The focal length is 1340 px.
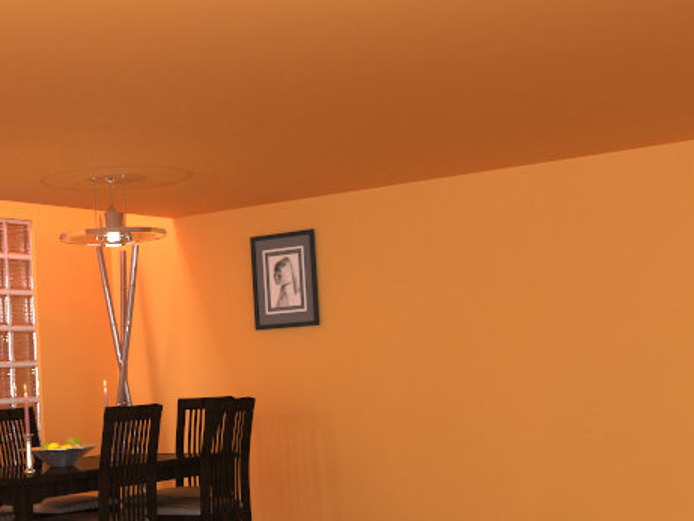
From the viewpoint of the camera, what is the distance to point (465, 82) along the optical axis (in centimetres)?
409

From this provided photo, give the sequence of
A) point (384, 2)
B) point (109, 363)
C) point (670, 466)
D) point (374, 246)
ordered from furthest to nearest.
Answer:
point (109, 363), point (374, 246), point (670, 466), point (384, 2)

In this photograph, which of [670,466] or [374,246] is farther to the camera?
[374,246]

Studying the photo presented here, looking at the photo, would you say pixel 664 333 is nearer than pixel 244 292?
Yes

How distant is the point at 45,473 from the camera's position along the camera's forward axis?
456cm

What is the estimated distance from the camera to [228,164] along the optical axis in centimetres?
527

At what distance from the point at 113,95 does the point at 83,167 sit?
1253 millimetres

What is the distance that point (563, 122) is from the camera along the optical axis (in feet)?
16.1

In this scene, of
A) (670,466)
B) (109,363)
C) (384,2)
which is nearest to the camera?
(384,2)

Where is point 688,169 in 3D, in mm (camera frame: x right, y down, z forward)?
(1338, -353, 5520)

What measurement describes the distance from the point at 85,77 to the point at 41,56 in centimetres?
27

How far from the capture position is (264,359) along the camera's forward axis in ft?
21.3

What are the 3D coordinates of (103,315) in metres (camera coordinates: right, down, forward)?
(-1.28, 0.28, 6.91)

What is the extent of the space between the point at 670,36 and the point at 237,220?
322 centimetres

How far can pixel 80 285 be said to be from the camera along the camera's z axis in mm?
6776

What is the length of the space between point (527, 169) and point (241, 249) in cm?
151

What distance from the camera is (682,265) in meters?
5.51

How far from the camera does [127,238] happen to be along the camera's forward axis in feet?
17.7

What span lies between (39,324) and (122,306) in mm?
452

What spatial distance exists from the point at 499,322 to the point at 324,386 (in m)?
0.93

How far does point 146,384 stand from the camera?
6.86m

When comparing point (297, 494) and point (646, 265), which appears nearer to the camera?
point (646, 265)

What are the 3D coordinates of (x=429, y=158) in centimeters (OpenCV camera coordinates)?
(33, -41, 550)
